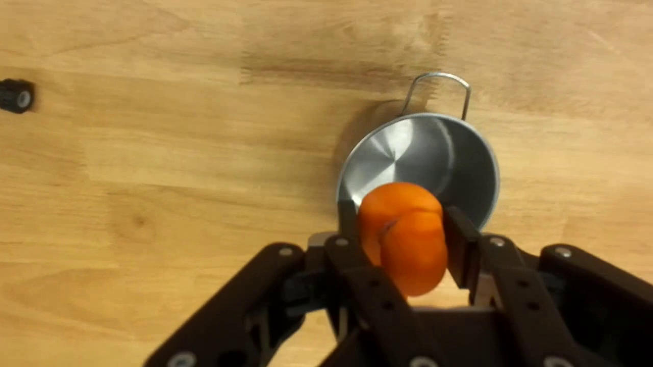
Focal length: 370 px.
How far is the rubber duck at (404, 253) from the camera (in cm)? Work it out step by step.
Real size: about 4.8 cm
Edge pixels: (396, 182), (409, 296)
Size in the image = sqrt((409 - 396)^2 + (296 - 182)^2) = 115 px
Distance from the camera = focal length * real size / size in the image = 370 * 4.8 / 115 = 15.4 cm
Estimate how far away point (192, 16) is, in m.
0.242
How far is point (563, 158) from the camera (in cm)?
28.4
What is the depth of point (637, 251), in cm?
31.5
